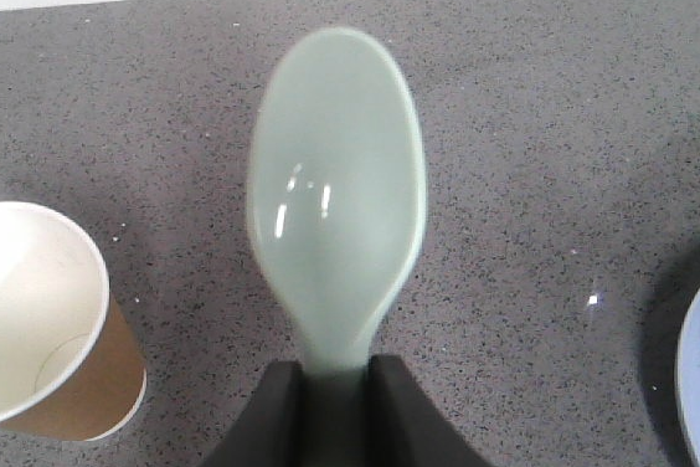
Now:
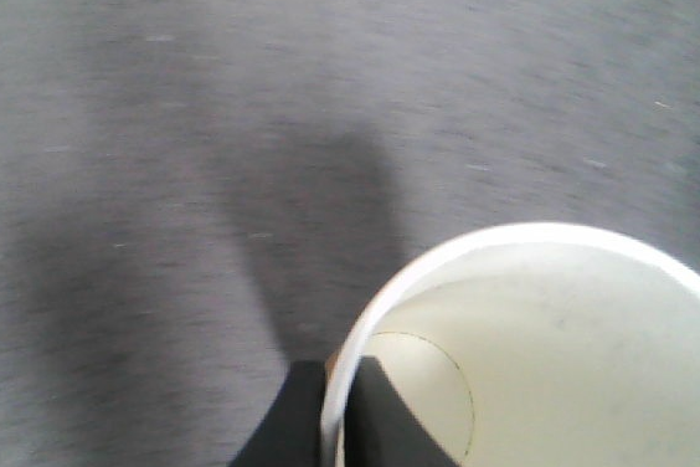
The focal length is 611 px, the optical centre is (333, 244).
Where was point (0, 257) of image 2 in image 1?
[139, 220]
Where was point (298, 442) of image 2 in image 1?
on the gripper
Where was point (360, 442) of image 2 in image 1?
on the gripper
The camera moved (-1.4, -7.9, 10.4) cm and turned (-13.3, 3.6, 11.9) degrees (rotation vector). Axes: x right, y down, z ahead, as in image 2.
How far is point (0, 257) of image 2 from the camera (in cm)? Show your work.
In image 1: (139, 220)
Lens distortion: small
With the camera's turn undone = (139, 220) rotated by (13.3, -3.6, -11.9) degrees = (73, 121)
Disparity in y = 121 - 257 = -136 px
Pixels from centre = 121 - 244 = -123 px
Depth = (focal length × move down - pixels from centre × move ahead) / disparity = (611 × (-7.9) - (-123) × 10.4) / (-136) = (-4826.9 - (-1279.2)) / (-136) = -3547.7 / (-136) = 26.1 cm
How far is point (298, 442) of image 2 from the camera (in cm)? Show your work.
In image 1: it moves with the camera, so can't triangulate
Estimated depth ≈ 8.5 cm
